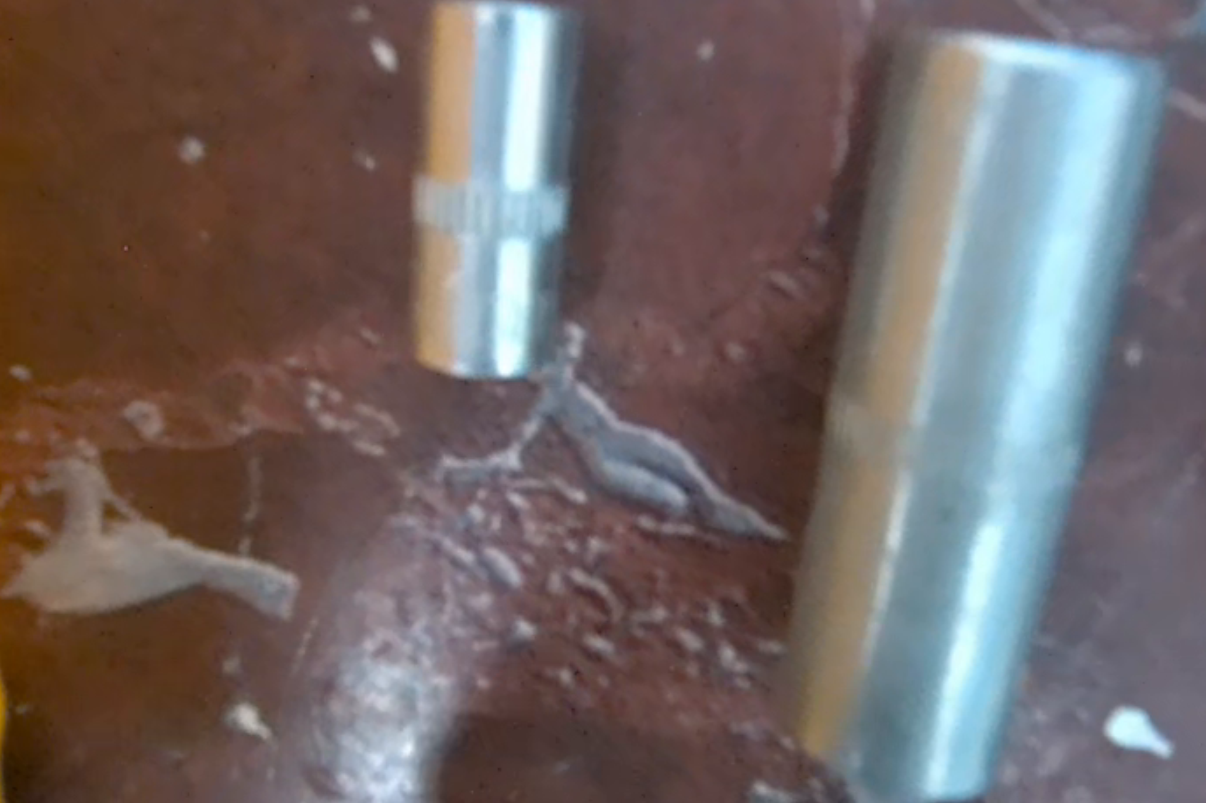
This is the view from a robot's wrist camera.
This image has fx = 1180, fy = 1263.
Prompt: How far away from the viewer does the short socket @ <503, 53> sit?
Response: 3.1 inches or so.

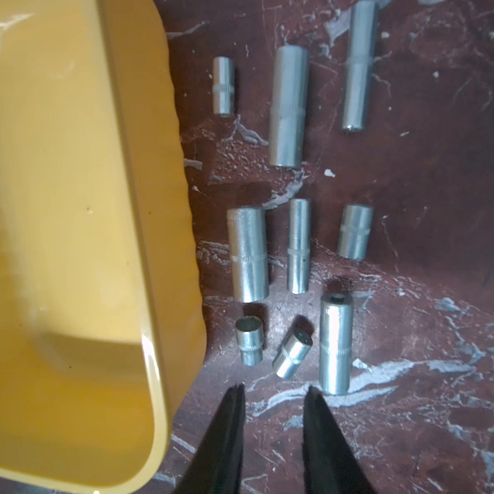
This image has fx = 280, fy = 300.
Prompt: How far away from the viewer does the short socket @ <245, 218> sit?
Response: 5.5 inches or so.

